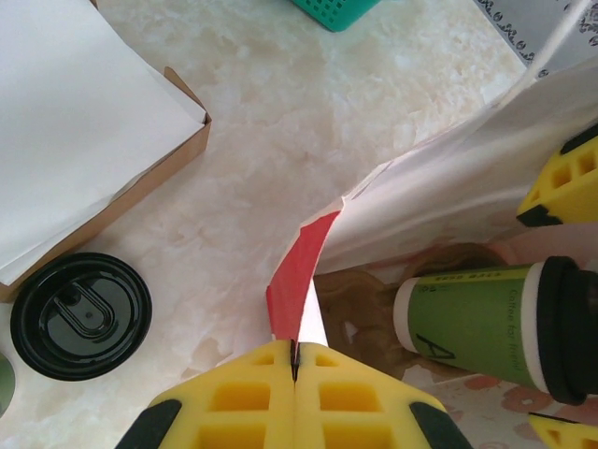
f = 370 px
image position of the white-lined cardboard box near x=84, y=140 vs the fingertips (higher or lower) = higher
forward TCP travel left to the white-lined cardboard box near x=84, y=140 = 8 inches
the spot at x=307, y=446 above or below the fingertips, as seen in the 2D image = below
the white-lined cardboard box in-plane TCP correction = left by 6 inches, up by 0 inches
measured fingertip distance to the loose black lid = 9 inches
